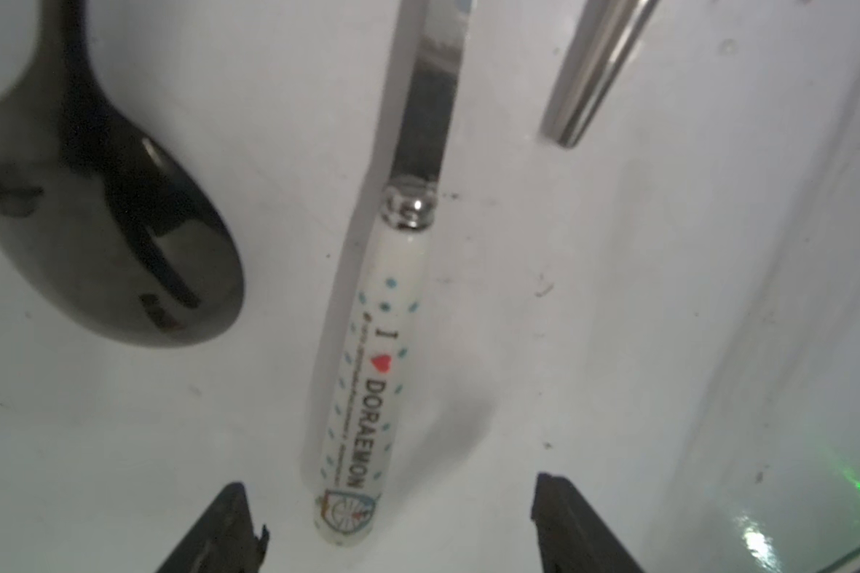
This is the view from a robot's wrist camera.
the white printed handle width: 1.2 cm
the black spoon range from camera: 8.2 cm
